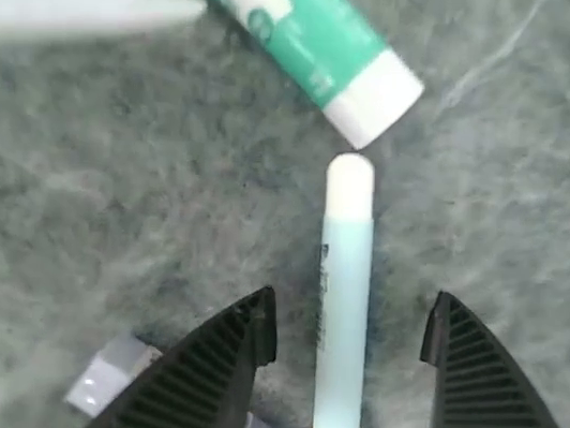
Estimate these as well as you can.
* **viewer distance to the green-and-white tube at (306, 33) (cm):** 10.2
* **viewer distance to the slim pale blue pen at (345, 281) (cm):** 11.4
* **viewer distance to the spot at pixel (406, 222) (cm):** 12.3
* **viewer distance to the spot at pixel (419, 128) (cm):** 12.0
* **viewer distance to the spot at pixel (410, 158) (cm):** 12.1
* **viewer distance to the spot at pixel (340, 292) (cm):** 11.5
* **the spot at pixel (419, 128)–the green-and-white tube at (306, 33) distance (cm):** 3.8
